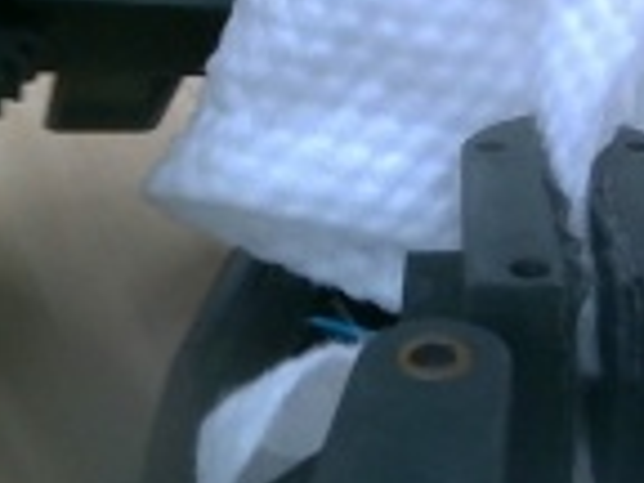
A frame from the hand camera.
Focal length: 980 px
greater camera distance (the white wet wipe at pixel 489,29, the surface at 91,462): the surface at 91,462
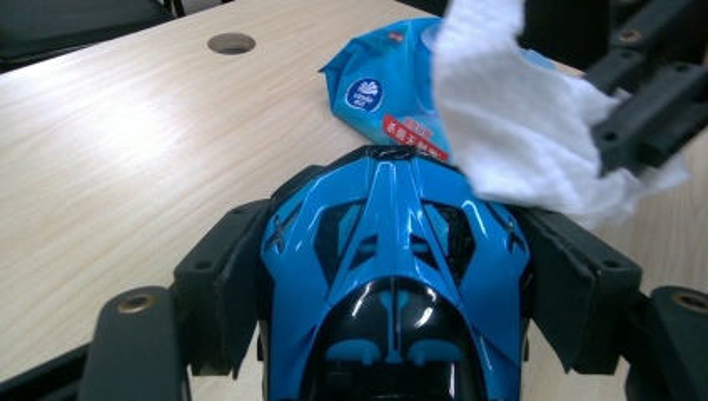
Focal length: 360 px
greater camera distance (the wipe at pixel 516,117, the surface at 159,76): the surface at 159,76
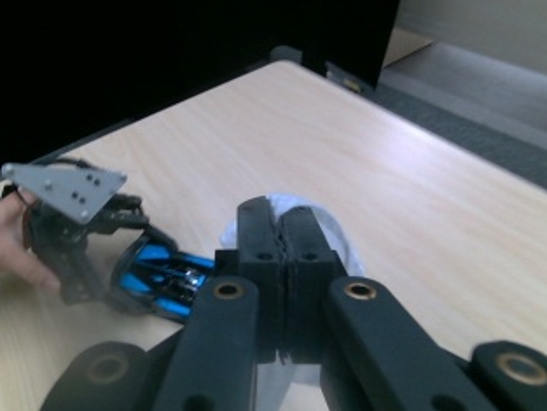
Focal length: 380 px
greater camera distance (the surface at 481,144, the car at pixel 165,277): the surface at 481,144
